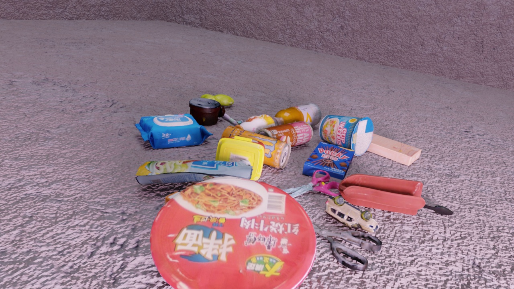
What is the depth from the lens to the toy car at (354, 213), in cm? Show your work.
Edges: (326, 201), (378, 228)
True size parallel to the image plane ≈ 9.6 cm
Size in the image = √((378 - 326)² + (228 - 201)²) = 59 px
Focal length ≈ 370 px
Depth = focal length × true size / size in the image = 370 × 9.6 / 59 = 60.2 cm
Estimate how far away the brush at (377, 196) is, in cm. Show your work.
Edges: (338, 188), (424, 199)
True size parallel to the image plane ≈ 15.5 cm
Size in the image = √((424 - 338)² + (199 - 188)²) = 87 px
Depth = focal length × true size / size in the image = 370 × 15.5 / 87 = 65.9 cm
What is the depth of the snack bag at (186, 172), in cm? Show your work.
Edges: (136, 173), (252, 167)
True size parallel to the image plane ≈ 20.0 cm
Size in the image = √((252 - 136)² + (173 - 167)²) = 116 px
Depth = focal length × true size / size in the image = 370 × 20.0 / 116 = 63.8 cm
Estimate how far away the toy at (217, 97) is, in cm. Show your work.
Edges: (204, 94), (232, 104)
True size parallel to the image plane ≈ 9.3 cm
Size in the image = √((232 - 204)² + (104 - 94)²) = 30 px
Depth = focal length × true size / size in the image = 370 × 9.3 / 30 = 114.7 cm
